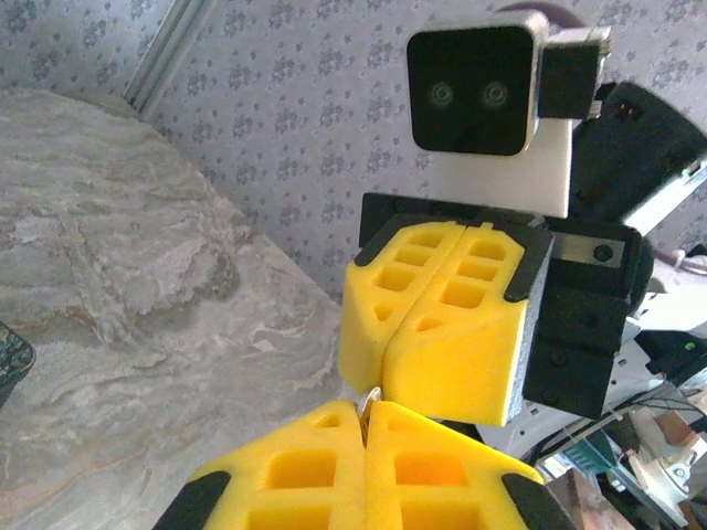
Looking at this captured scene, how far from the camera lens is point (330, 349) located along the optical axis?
2.244ft

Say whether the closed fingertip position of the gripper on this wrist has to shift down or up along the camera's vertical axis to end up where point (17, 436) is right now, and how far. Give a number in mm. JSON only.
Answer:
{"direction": "down", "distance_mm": 95}

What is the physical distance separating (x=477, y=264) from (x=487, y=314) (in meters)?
0.021

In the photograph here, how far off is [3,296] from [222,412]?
23.2cm

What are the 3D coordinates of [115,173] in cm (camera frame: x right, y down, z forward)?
(-35.0, -13.2, 61.8)

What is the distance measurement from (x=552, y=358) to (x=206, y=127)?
821 mm

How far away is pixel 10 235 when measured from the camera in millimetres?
437

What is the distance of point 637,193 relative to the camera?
19.4 cm

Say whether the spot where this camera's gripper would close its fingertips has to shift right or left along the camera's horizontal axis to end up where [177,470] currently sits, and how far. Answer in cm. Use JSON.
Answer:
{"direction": "left", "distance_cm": 16.6}

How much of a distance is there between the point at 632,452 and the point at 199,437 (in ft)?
4.345

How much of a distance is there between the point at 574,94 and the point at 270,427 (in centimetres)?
46.6

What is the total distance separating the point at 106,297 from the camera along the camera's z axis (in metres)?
0.465

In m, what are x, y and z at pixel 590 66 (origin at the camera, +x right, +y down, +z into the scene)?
(0.069, -0.060, 0.129)

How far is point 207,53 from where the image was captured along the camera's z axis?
2.570ft

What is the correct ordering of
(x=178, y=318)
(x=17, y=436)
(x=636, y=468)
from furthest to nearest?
(x=636, y=468)
(x=178, y=318)
(x=17, y=436)

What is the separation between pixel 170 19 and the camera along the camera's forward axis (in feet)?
2.460

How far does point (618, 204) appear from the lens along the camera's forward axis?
0.648 ft

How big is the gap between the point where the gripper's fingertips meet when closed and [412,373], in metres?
0.016

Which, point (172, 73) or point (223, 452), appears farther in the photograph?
point (172, 73)

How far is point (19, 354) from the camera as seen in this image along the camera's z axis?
294mm

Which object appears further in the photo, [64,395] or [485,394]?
[64,395]

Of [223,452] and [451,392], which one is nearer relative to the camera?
[451,392]

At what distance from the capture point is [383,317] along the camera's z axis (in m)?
0.109

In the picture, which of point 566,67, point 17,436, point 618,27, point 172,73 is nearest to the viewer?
point 566,67

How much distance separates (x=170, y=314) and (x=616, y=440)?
54.04 inches

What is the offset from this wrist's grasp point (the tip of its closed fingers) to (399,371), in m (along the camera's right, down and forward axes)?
(0.008, -0.012, 0.003)

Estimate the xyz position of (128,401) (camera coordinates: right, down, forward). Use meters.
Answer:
(-0.216, 0.127, 0.403)
